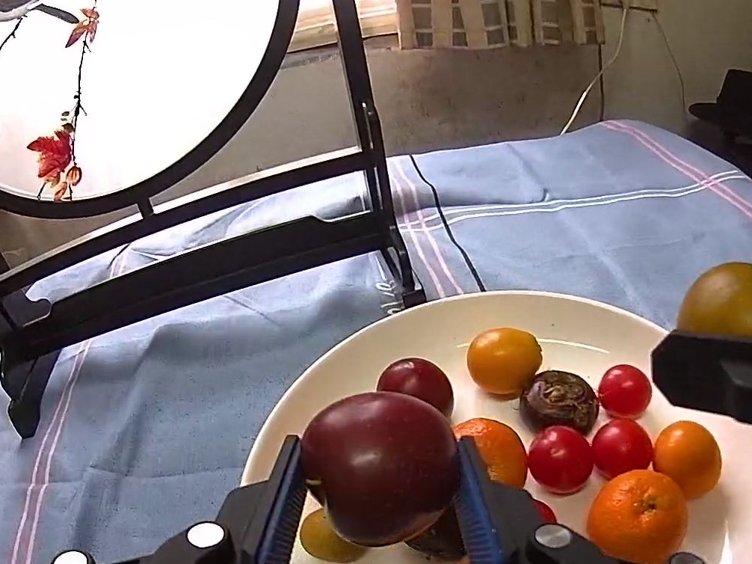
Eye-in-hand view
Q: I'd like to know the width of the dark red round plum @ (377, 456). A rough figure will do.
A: 3 cm.
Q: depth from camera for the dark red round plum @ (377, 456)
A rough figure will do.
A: 10 cm.
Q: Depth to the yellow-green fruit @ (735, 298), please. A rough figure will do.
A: 8 cm.
